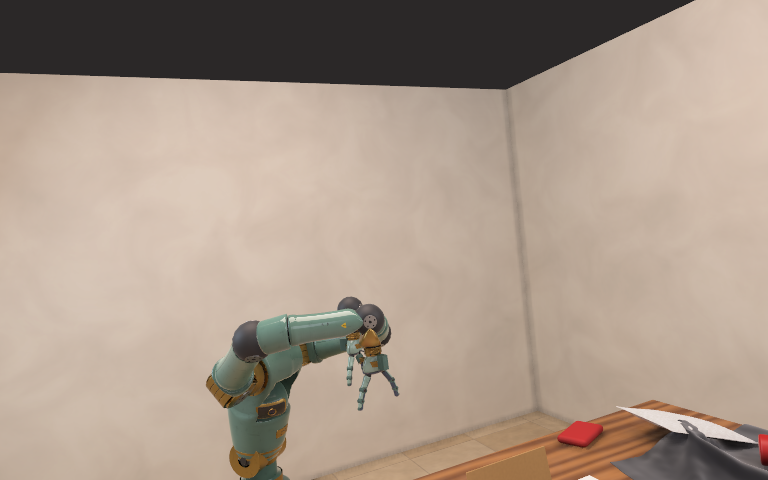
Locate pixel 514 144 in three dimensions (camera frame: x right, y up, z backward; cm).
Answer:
(90.0, 65.9, -351.8)

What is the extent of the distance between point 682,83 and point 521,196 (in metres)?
1.271

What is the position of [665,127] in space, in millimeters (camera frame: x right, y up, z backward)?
(1382, 552, -2505)

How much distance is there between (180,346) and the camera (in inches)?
103.04

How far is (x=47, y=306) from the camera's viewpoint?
2383mm

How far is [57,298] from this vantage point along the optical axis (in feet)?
7.875

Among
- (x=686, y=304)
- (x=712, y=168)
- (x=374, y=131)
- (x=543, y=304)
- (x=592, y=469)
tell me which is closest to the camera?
(x=592, y=469)

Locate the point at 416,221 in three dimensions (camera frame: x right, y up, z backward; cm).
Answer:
(20.5, 11.7, -321.6)

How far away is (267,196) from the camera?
9.280 ft

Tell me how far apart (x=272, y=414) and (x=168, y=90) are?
1.940 metres

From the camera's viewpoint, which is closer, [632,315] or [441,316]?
[632,315]

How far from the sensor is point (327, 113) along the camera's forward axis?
299.1cm

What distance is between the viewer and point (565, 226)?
10.382 ft

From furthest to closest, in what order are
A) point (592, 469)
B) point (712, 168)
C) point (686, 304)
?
point (686, 304) → point (712, 168) → point (592, 469)

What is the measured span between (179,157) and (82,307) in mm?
867

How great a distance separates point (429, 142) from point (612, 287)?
1.397m

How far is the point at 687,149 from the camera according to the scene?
95.08 inches

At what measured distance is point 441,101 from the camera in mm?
3322

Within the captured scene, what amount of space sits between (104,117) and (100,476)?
1.738 m

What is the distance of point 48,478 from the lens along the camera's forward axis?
2.363 meters

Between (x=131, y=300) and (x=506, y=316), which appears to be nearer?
(x=131, y=300)

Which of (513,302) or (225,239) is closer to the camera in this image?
(225,239)

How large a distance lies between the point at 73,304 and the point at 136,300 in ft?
0.885
